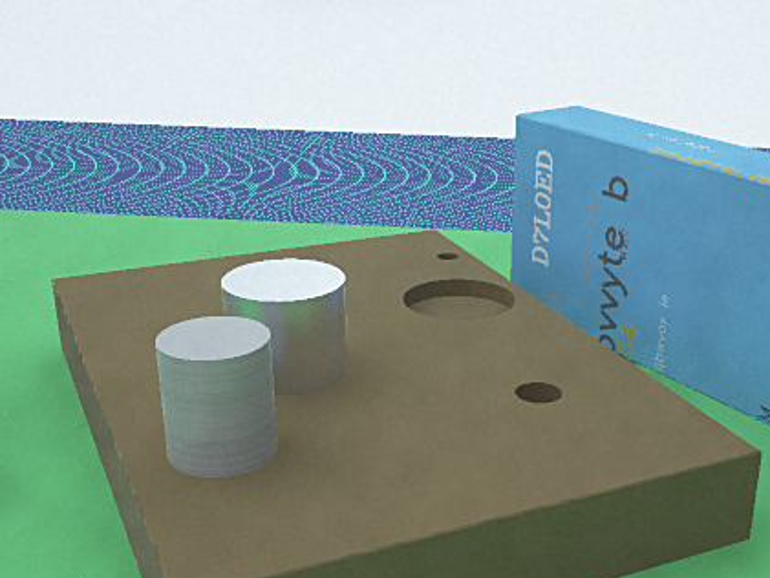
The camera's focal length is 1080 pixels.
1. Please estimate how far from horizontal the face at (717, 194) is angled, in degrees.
90°
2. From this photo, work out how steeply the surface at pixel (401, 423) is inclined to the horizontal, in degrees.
0°
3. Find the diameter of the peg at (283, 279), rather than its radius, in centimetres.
3 cm
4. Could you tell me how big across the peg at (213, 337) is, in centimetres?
3 cm
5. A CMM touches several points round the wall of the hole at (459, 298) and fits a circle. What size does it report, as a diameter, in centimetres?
4 cm
